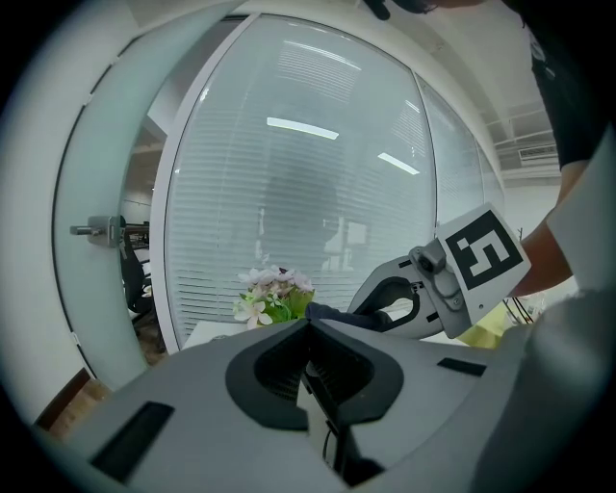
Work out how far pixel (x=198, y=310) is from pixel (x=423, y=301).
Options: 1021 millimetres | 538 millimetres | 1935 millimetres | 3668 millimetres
538 millimetres
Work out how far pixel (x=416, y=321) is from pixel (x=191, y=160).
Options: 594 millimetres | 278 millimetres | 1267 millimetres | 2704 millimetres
594 millimetres
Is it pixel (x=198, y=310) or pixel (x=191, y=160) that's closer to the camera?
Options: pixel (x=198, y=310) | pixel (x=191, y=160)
pixel (x=191, y=160)
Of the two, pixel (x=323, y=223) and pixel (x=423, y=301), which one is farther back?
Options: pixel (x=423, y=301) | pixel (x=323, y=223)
pixel (x=323, y=223)
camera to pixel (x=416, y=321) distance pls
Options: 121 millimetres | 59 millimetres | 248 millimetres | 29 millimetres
121 millimetres
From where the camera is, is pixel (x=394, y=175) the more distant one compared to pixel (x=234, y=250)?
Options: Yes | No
Yes
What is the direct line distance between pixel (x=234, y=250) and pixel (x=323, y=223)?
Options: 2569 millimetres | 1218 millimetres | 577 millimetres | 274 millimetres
274 millimetres
